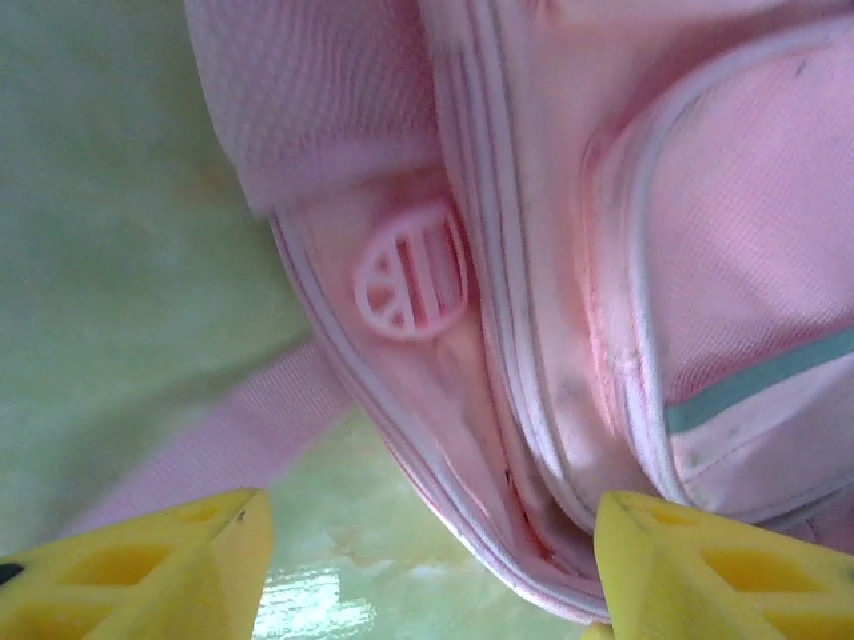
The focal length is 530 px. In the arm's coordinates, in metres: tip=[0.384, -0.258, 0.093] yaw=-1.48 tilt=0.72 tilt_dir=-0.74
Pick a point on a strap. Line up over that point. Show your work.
Strap: at (227, 440)
Where the gripper would land: (298, 406)
Offset right in the image: about -0.021 m
Offset up in the image: about -0.008 m
Image right, in the arm's axes = (cos(yaw), sin(yaw)) = (cos(-1.48), sin(-1.48)) = (0.091, -0.996)
Image up, in the arm's axes = (-sin(yaw), cos(yaw)) = (0.996, 0.091)
Move = offset right * image right + offset up * image up = -0.021 * (0.091, -0.996) + (-0.008) * (0.996, 0.091) = (-0.010, 0.020) m
Target = tip + move = (0.384, -0.258) + (-0.010, 0.020) = (0.374, -0.238) m
Distance to move = sqrt((-0.010)^2 + 0.020^2) = 0.022 m
Lined up already (within 0.02 m)? 0.022 >= 0.02, so no
